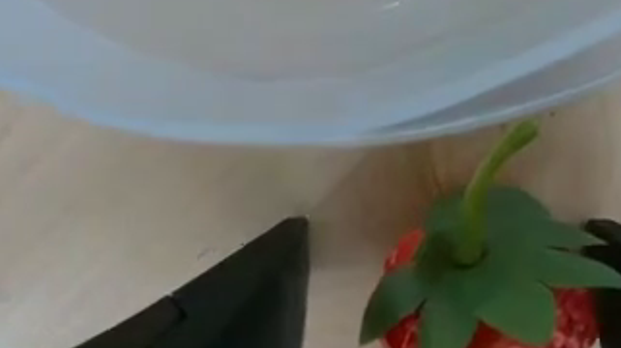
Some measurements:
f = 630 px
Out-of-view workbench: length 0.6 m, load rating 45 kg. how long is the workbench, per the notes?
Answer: 0.6 m
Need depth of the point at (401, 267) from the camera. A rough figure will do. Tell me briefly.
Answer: Depth: 0.10 m.
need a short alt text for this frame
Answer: Wrist-camera view of a strawberry between black gripper fingers near a pale container.
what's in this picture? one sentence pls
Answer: A red strawberry with green leaves and a stem sits between black gripper fingers on a light wood-look surface, with the rim of a pale bowl-like container at the top.
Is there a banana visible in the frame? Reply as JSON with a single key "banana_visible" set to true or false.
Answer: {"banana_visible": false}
